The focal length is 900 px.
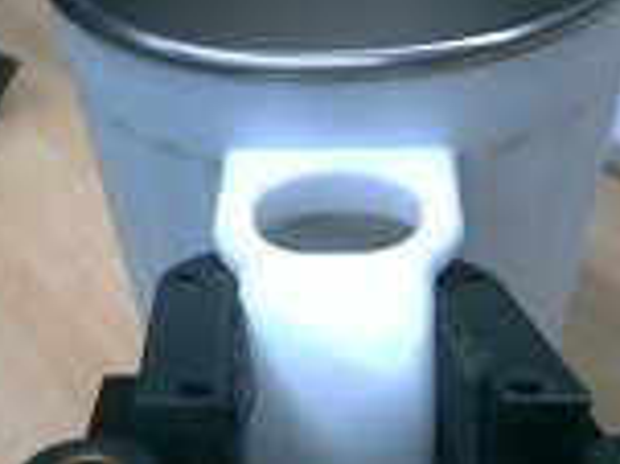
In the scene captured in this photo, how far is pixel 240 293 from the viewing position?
8.7 cm

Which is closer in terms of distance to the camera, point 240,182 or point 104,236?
point 240,182

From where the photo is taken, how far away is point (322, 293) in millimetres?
84

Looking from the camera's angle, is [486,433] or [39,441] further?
[39,441]

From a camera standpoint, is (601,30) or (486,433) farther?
(601,30)

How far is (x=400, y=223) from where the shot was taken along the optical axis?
0.104m

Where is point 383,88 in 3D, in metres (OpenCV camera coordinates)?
(0.008, -0.016, 0.099)

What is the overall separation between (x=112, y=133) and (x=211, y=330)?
60mm

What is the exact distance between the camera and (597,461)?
70 millimetres

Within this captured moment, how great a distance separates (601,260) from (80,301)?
15.8 cm

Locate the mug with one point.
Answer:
[346, 30]

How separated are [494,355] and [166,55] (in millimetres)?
52

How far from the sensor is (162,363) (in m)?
0.075

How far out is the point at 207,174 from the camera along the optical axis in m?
0.119

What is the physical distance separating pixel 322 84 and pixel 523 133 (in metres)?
0.030

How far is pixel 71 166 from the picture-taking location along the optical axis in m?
0.318

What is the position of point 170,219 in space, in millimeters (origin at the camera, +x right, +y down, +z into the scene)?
(-21, -2, 135)

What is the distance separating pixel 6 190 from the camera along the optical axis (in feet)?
1.024
